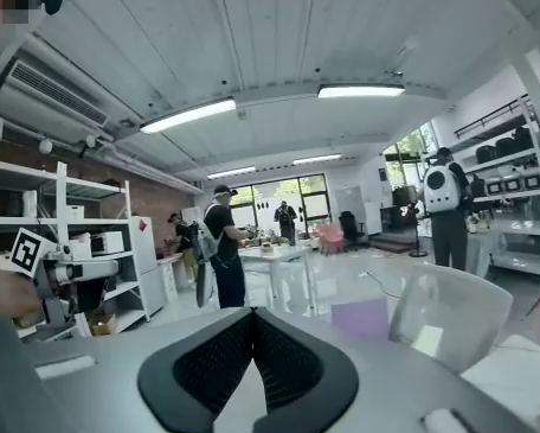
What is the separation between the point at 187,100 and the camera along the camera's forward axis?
199.3 centimetres

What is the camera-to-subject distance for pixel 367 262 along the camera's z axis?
3.504 metres

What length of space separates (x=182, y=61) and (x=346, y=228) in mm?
5018

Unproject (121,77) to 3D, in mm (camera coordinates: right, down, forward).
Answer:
(-1537, -1492, 1254)

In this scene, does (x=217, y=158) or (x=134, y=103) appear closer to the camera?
(x=134, y=103)

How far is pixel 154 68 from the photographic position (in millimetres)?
1328

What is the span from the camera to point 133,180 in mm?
2968

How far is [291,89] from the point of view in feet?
6.778

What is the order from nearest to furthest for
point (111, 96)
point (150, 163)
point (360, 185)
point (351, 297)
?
point (111, 96) → point (351, 297) → point (150, 163) → point (360, 185)

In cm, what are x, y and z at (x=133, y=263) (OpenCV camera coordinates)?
(-184.4, 64.1, 199.8)

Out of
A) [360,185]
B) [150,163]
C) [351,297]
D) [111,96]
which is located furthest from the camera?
[360,185]

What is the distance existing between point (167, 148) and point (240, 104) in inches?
75.66

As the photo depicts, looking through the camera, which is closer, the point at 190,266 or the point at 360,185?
the point at 190,266

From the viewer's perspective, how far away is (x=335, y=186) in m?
4.865

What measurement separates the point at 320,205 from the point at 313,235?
0.840 meters

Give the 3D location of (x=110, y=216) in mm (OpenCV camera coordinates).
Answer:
(-2479, -12, 2208)

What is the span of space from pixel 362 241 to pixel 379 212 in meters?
0.968

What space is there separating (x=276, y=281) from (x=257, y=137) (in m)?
2.797

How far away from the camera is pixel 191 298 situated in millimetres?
2849

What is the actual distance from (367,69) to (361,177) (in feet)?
11.282

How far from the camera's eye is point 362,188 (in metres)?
4.880

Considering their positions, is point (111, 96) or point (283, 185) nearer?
point (111, 96)

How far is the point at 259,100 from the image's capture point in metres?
2.074
